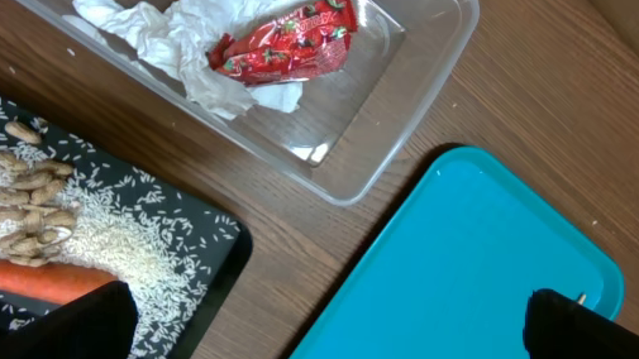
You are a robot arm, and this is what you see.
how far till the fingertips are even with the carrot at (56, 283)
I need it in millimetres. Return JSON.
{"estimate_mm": 173}
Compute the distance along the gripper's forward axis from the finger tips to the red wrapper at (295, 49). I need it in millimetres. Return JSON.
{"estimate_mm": 242}
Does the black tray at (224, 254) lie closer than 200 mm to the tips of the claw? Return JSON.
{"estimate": false}
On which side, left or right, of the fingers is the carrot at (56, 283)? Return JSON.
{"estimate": "left"}
